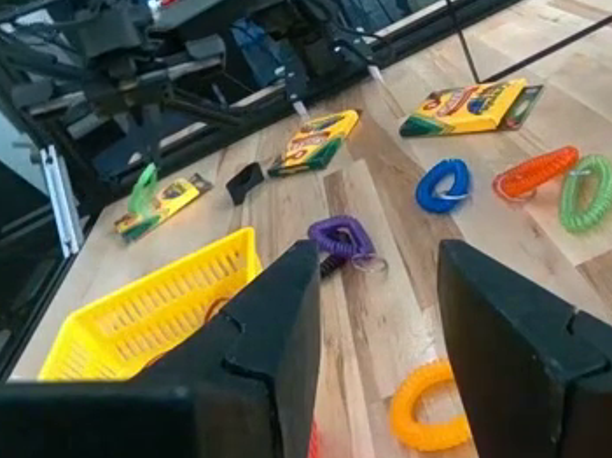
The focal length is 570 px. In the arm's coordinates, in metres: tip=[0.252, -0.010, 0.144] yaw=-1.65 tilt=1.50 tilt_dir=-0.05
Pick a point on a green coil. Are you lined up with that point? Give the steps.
Green coil: at (577, 221)
Spot straight below the gripper: below the image
Offset right in the image ~ 0.067 m
Offset up in the image ~ 0.193 m
Image right, in the arm's axes = (cos(yaw), sin(yaw)) = (cos(-1.65), sin(-1.65)) = (-0.079, -0.997)
Image up, in the arm's axes = (-sin(yaw), cos(yaw)) = (0.997, -0.079)
Move = offset right * image right + offset up * image up = 0.067 * (-0.079, -0.997) + 0.193 * (0.997, -0.079) = (0.187, -0.082) m
Target = tip + move = (0.252, -0.010) + (0.187, -0.082) = (0.439, -0.092) m
Length of the move = sqrt(0.187**2 + (-0.082)**2) = 0.204 m
Lined up (within 0.02 m)? 0.204 >= 0.02, so no
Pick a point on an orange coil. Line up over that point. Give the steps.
Orange coil: at (546, 165)
Spot straight below the gripper: below the image
Offset right in the image ~ 0.070 m
Offset up in the image ~ 0.252 m
Image right, in the arm's axes = (cos(yaw), sin(yaw)) = (cos(-1.65), sin(-1.65)) = (-0.079, -0.997)
Image up, in the arm's axes = (-sin(yaw), cos(yaw)) = (0.997, -0.079)
Move = offset right * image right + offset up * image up = 0.070 * (-0.079, -0.997) + 0.252 * (0.997, -0.079) = (0.246, -0.090) m
Target = tip + move = (0.252, -0.010) + (0.246, -0.090) = (0.498, -0.100) m
Length of the move = sqrt(0.246**2 + (-0.090)**2) = 0.262 m
Lined up to begin with (within 0.02 m)? 0.262 >= 0.02, so no
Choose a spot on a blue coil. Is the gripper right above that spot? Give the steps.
Blue coil: at (438, 203)
Spot straight below the gripper: below the image
Offset right in the image ~ -0.007 m
Offset up in the image ~ 0.266 m
Image right, in the arm's axes = (cos(yaw), sin(yaw)) = (cos(-1.65), sin(-1.65)) = (-0.079, -0.997)
Image up, in the arm's axes = (-sin(yaw), cos(yaw)) = (0.997, -0.079)
Move = offset right * image right + offset up * image up = -0.007 * (-0.079, -0.997) + 0.266 * (0.997, -0.079) = (0.266, -0.014) m
Target = tip + move = (0.252, -0.010) + (0.266, -0.014) = (0.518, -0.024) m
Length of the move = sqrt(0.266**2 + (-0.014)**2) = 0.266 m
Lined up (within 0.02 m)? 0.266 >= 0.02, so no
